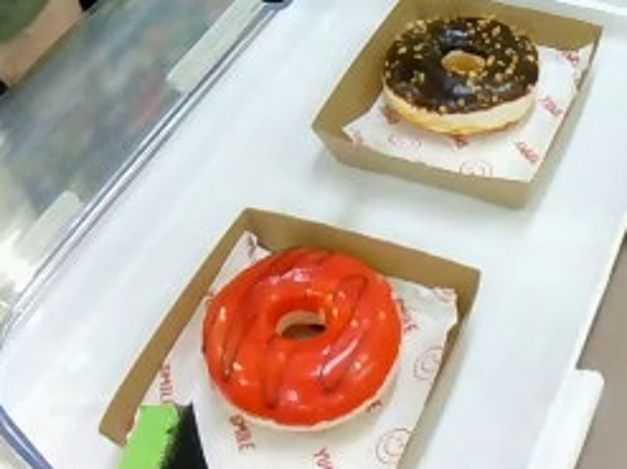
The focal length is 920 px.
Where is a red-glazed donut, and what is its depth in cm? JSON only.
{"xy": [300, 330], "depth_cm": 43.2}
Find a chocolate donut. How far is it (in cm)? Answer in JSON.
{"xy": [460, 72], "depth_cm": 55.2}
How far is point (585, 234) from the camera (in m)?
0.483
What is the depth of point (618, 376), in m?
0.425
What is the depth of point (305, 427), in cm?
39.5
